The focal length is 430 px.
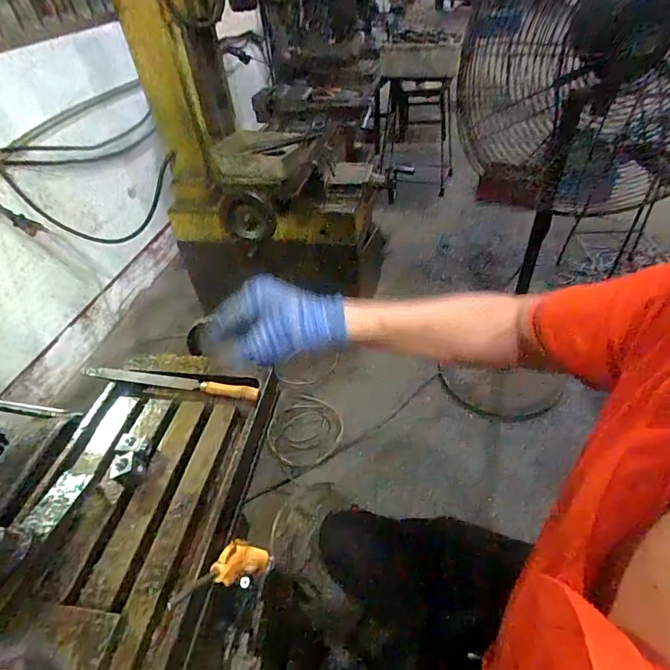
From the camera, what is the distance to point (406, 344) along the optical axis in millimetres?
435

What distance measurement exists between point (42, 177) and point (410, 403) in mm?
1759

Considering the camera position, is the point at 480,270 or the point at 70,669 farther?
the point at 480,270

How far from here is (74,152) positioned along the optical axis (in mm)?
1888

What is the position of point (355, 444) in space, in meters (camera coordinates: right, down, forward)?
(0.075, 0.397, 1.567)

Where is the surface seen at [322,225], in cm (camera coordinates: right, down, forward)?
(-4.6, -39.7, 156.6)

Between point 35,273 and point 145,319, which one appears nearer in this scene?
point 35,273

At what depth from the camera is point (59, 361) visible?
188.0cm

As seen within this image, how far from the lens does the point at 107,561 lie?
457mm

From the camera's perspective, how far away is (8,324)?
1.67 meters

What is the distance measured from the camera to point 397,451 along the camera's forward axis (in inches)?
61.00

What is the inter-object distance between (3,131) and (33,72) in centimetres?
28.7

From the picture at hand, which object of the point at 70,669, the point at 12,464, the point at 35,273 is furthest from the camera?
the point at 35,273

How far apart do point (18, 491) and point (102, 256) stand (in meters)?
1.81

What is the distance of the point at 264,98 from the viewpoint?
1515 millimetres

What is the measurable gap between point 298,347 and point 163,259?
96.04 inches

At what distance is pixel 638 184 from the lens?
750mm

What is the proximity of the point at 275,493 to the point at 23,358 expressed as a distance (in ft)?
3.90

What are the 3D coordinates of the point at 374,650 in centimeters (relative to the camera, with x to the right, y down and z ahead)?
(5.3, 43.1, 58.8)

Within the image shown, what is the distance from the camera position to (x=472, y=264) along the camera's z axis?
7.900 ft

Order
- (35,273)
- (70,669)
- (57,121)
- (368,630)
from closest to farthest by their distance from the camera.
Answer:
(70,669) < (368,630) < (35,273) < (57,121)

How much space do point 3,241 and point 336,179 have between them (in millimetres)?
1270

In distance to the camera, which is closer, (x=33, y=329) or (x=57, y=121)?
(x=33, y=329)
